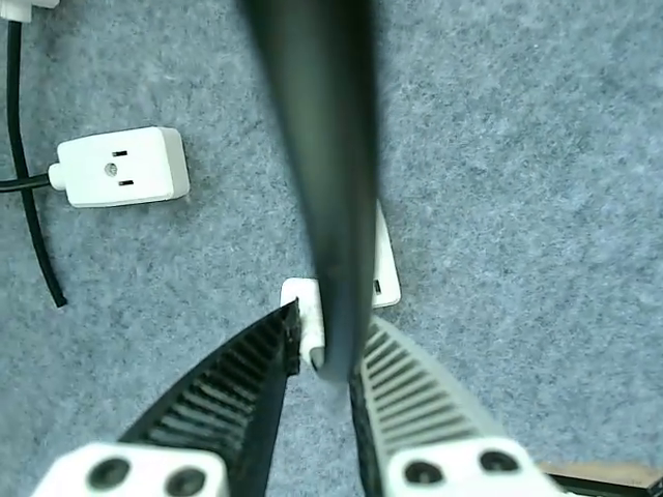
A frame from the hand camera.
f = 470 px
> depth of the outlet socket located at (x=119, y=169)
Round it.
About 19 centimetres
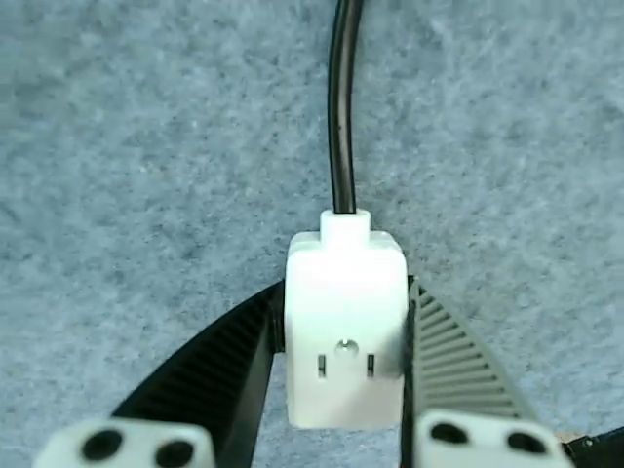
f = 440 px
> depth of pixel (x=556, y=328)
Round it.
About 16 centimetres
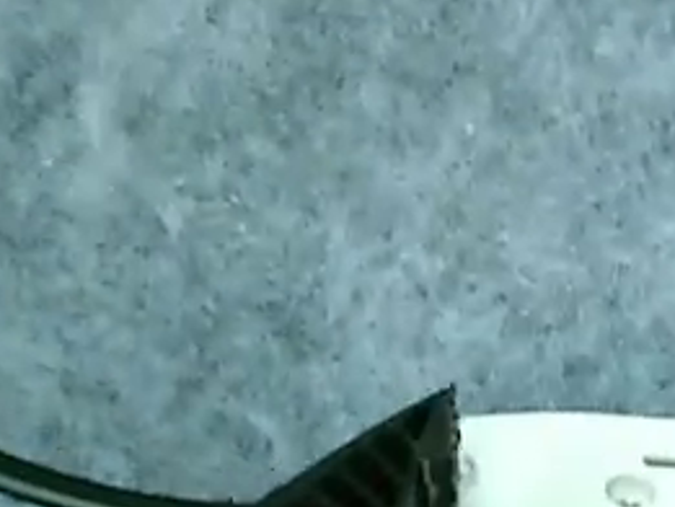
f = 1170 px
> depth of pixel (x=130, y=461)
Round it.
About 16 centimetres
